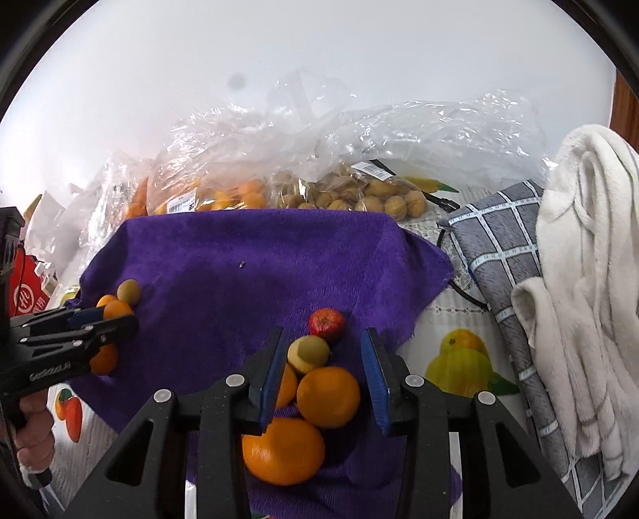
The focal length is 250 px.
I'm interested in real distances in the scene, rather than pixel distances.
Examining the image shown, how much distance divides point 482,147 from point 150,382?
315 mm

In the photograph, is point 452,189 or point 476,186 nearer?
point 476,186

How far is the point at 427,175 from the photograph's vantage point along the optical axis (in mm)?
234

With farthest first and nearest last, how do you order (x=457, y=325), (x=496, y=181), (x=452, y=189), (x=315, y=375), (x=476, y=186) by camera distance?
1. (x=452, y=189)
2. (x=476, y=186)
3. (x=496, y=181)
4. (x=457, y=325)
5. (x=315, y=375)

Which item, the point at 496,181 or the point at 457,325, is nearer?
the point at 457,325

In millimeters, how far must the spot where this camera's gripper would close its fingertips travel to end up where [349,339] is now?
26

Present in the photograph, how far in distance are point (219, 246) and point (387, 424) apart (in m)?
0.21

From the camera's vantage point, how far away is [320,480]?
98 millimetres

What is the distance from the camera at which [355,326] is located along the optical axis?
154mm

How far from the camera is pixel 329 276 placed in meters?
0.19

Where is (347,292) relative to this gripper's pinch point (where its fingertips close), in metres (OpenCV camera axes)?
(0.016, -0.021, 0.053)

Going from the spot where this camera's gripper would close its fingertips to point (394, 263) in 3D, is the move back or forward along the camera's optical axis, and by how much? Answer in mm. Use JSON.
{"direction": "forward", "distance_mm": 27}

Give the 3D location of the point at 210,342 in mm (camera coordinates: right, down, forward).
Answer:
(-85, 53, 164)

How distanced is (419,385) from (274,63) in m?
0.33

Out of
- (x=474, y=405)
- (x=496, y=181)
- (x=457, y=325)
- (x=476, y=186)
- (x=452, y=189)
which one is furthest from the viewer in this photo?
(x=452, y=189)

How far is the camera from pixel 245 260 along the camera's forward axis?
21.3cm

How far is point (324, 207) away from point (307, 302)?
0.10 m

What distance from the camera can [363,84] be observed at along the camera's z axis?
0.22m

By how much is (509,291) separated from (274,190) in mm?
235

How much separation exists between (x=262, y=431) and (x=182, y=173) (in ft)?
0.98

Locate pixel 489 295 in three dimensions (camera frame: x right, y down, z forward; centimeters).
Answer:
(11.2, 1.6, 13.9)

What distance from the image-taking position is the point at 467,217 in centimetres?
17.2

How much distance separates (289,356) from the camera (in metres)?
0.13

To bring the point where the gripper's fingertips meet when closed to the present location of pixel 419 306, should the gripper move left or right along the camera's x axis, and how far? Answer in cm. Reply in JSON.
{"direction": "right", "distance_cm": 6.7}

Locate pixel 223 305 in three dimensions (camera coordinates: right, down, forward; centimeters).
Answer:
(-8.1, 2.7, 18.5)

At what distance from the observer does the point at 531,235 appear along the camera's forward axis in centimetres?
15.0

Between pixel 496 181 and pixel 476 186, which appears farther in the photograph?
pixel 476 186
